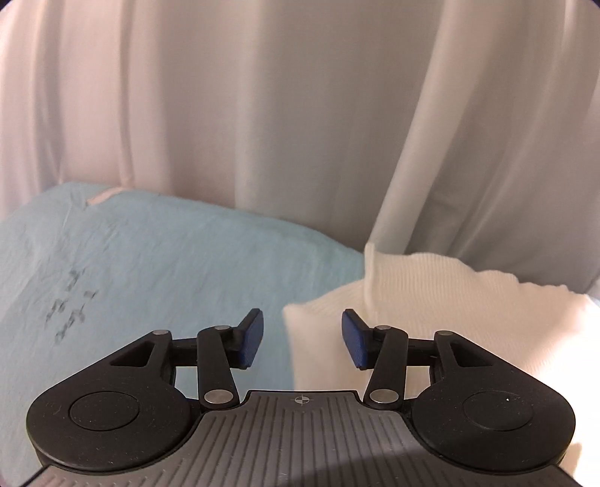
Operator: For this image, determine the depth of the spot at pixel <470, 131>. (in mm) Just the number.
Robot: 257
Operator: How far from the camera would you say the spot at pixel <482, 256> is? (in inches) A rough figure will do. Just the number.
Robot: 14
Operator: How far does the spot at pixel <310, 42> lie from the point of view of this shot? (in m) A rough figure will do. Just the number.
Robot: 0.23
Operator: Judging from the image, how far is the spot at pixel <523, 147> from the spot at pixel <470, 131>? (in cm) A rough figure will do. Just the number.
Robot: 8
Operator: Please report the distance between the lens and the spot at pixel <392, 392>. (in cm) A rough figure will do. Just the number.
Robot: 6
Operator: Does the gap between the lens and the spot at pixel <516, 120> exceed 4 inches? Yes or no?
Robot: yes
